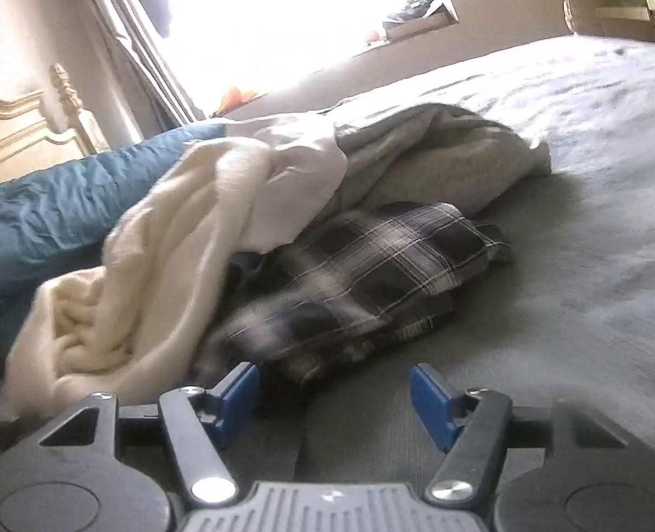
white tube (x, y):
white tube not found
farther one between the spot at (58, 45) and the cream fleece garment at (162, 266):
the spot at (58, 45)
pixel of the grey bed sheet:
(622, 224)
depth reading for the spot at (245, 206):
12.1in
